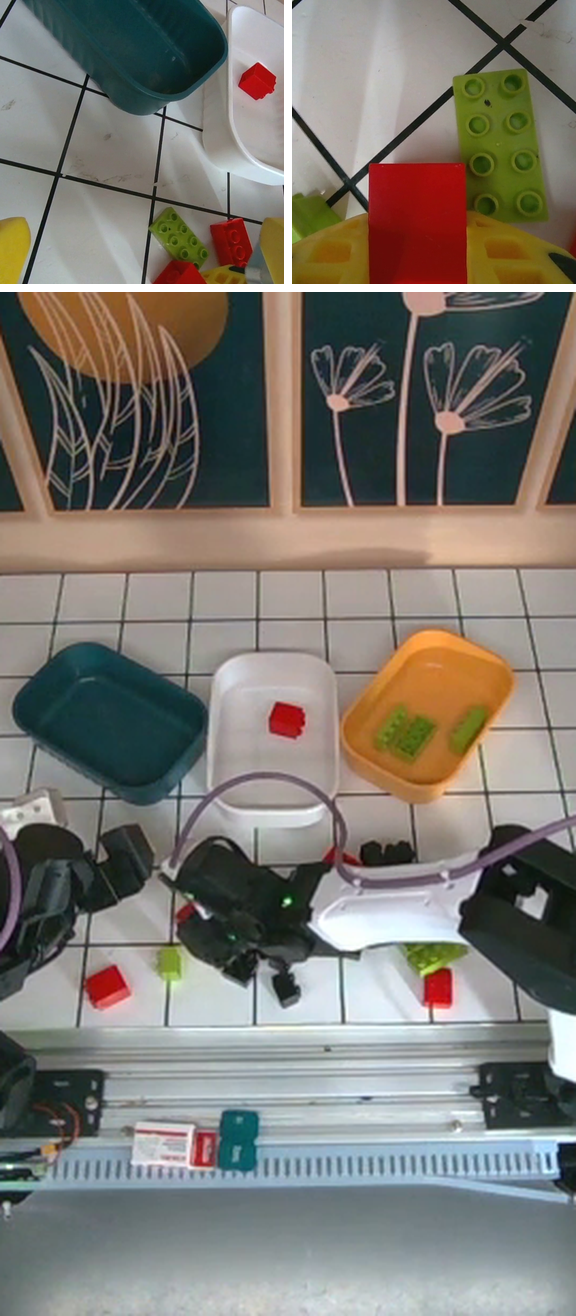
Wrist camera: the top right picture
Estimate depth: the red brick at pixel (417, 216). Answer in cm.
roughly 7.5 cm
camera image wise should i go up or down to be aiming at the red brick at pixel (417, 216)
up
